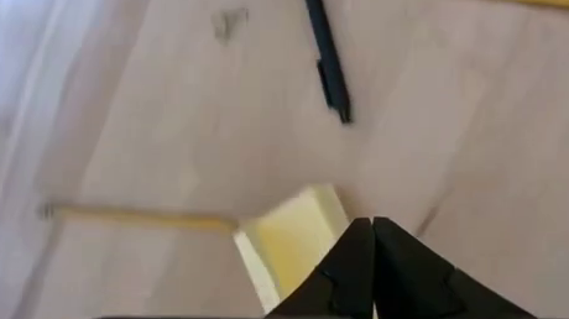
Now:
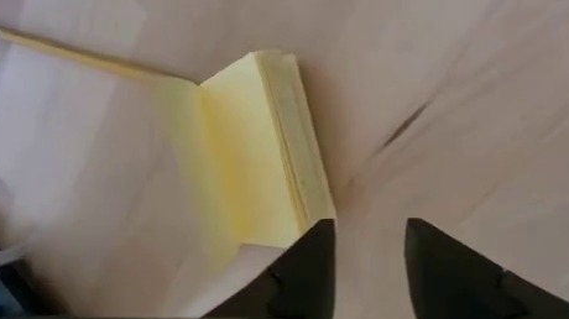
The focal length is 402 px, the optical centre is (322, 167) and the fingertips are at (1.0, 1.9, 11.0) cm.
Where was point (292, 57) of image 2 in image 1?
[331, 187]
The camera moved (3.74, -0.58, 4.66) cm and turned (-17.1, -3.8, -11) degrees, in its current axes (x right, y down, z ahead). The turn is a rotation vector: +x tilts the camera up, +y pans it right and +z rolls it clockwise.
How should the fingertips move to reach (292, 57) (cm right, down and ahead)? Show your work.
Match in image 1: (331, 187)
Lens distortion: small
Without the rotation = (331, 187) rotated by (17.1, 3.8, 11) degrees = (366, 70)
Shift in x = 366 - 292 = 74 px
Pixels from centre = 366 - 322 = 44 px
Depth = (focal length * move right - pixels from centre * move ahead) / shift = (402 * 3.74 - 44 * 4.66) / 74 = (1503.48 - 205.04) / 74 = 1298.44 / 74 = 17.5 cm
Right of the camera = (x - centre x) * depth / focal length = (292 - 322) * 17.5 / 402 = -1.3 cm
Down from the camera = (y - centre y) * depth / focal length = (57 - 167) * 17.5 / 402 = -4.8 cm
From the fingertips = (right, down, depth) - fingertips = (-1.3, -4.8, 17.5) - (1.0, 1.9, 11.0) = (-2.3, -6.7, 6.5) cm
Between the fingers? no
